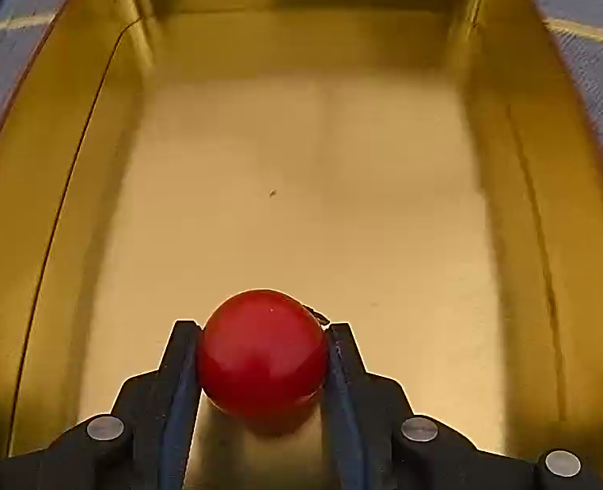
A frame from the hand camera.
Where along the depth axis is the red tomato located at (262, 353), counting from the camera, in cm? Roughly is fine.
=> Looks like 11 centimeters.
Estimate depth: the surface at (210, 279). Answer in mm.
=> It's 156 millimeters away.
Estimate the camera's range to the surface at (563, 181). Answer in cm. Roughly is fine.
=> The surface at (563, 181) sits about 14 centimeters away.
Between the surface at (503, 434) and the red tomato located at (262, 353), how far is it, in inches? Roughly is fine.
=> About 3 inches, straight-line.
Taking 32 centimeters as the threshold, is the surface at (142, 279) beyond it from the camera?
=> no
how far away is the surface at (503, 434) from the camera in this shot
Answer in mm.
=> About 132 millimeters from the camera.
